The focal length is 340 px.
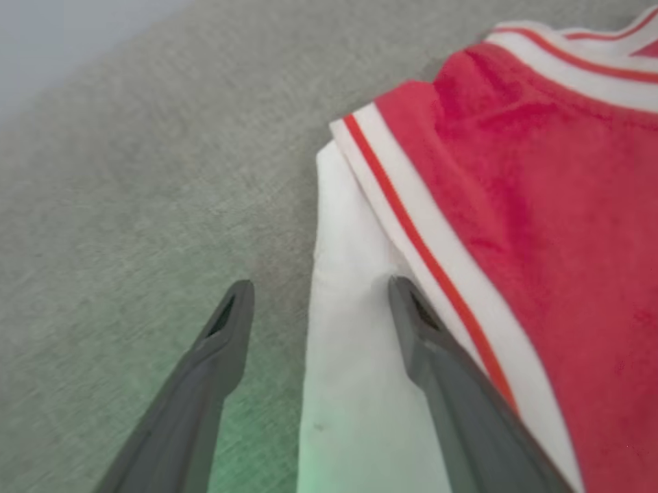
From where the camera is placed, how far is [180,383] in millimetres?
70

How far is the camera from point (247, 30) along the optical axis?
6.07 inches

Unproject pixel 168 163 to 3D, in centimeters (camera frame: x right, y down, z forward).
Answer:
(-6.8, -3.5, 14.1)

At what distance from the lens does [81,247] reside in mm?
134

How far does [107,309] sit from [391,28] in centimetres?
17.1

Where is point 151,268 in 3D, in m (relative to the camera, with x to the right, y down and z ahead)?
(-0.069, 0.009, 0.131)

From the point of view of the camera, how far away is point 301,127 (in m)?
0.143

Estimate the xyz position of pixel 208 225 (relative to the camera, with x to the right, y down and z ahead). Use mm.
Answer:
(-48, -8, 135)

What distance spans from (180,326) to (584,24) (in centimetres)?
22.2

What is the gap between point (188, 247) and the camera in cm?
13.3

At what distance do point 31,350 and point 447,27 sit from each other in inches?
8.72

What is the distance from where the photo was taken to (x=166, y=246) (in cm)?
13.3

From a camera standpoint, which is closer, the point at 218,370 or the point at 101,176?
the point at 218,370

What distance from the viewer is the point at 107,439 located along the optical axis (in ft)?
0.394

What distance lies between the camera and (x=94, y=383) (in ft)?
0.406

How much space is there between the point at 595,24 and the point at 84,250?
9.71 inches

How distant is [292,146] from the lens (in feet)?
0.463

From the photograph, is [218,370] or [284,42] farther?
[284,42]

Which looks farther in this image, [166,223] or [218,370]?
[166,223]

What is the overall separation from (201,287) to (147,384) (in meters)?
0.040

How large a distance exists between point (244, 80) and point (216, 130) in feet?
0.088
